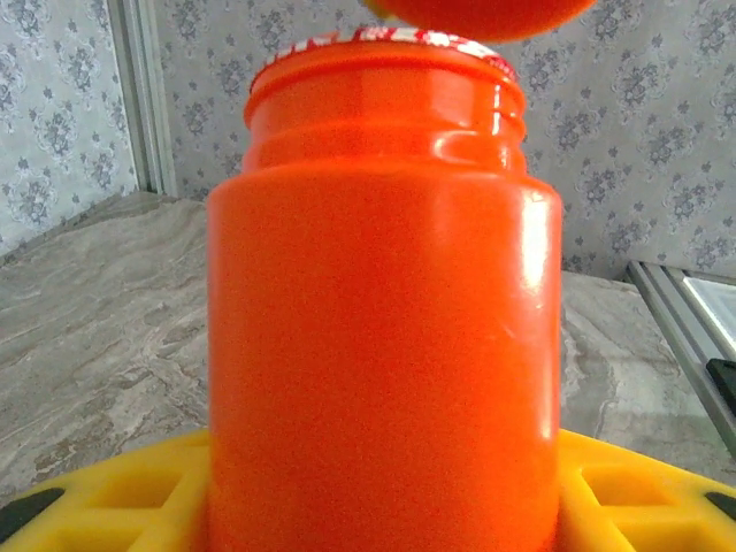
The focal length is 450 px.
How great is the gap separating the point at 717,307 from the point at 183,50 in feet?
2.545

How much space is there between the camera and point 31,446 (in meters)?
0.301

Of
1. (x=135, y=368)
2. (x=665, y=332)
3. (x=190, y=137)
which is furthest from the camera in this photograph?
(x=190, y=137)

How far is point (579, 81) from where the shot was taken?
0.548 meters

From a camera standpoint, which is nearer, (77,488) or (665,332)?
(77,488)

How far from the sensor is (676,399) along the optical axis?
0.412 m

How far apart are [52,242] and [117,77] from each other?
10.04 inches

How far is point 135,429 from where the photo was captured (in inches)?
12.67

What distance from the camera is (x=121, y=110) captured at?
2.077 ft

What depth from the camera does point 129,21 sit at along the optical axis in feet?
1.923

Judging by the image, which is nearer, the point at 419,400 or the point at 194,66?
the point at 419,400

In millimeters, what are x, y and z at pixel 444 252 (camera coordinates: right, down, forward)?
(7, -3, 47)

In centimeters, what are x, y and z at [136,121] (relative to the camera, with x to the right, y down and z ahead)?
(-34.5, -22.6, 64.9)

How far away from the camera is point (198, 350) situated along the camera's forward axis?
39.7 cm

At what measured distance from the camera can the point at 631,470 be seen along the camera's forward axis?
65mm

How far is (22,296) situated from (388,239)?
514 mm

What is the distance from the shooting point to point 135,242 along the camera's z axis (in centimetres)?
53.5

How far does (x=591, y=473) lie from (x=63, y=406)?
378 millimetres

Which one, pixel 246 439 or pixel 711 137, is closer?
pixel 246 439

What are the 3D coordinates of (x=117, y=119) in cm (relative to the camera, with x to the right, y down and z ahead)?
(-35.9, -22.2, 62.8)

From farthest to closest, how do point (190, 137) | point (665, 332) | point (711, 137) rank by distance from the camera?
point (190, 137), point (711, 137), point (665, 332)

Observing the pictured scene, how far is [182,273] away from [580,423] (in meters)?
0.419

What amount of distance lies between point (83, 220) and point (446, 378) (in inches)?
25.50
